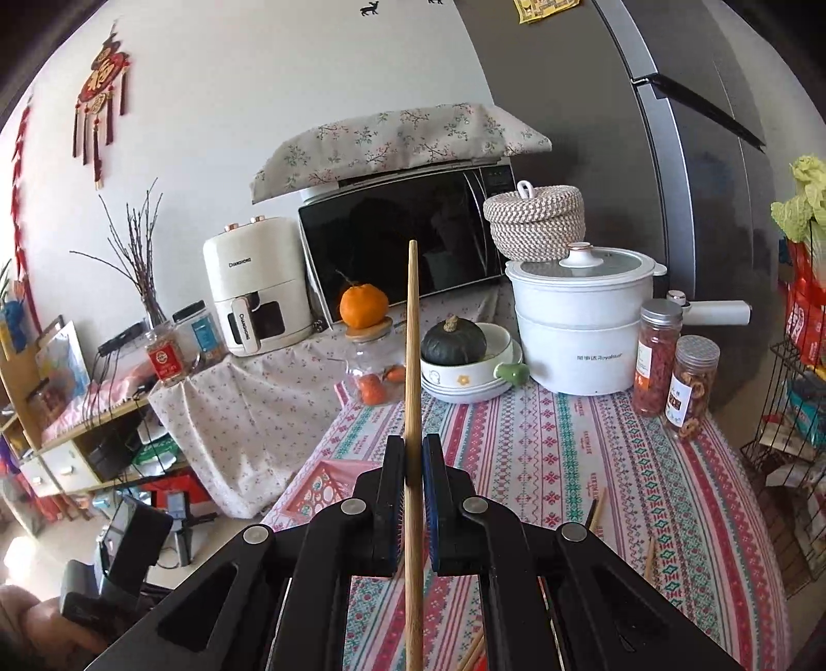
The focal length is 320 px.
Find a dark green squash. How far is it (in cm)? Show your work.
Location: (454, 341)
Edges: (453, 316), (453, 365)
Apparent size = 365 - 316 = 49 px
Physical size ≈ 7.4 cm
Distance = focal length * physical size / apparent size = 320 * 7.4 / 49 = 48.3 cm
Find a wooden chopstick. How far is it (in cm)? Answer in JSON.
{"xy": [414, 572], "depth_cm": 10.4}
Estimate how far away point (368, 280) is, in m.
0.591
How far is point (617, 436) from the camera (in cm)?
32.7
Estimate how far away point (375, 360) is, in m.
0.522
